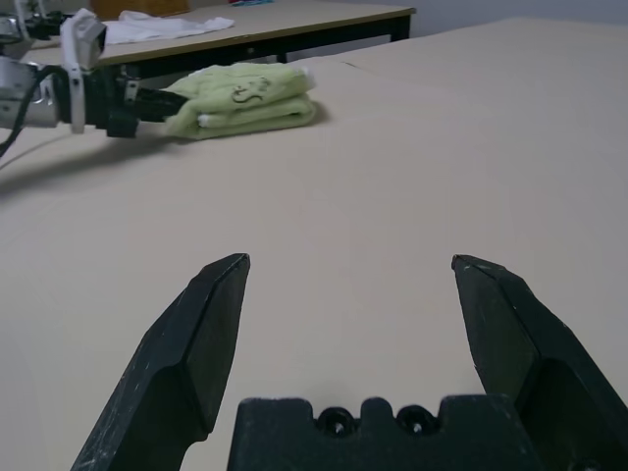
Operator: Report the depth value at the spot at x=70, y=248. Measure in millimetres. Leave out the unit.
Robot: 266
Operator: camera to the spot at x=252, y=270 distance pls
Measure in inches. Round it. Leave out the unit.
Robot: 9
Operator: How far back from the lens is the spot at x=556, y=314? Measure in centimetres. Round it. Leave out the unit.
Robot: 20
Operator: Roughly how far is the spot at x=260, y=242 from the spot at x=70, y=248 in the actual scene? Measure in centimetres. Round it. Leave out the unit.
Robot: 13
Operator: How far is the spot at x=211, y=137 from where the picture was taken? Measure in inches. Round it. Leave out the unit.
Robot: 17
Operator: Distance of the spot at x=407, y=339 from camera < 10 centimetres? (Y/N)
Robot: N
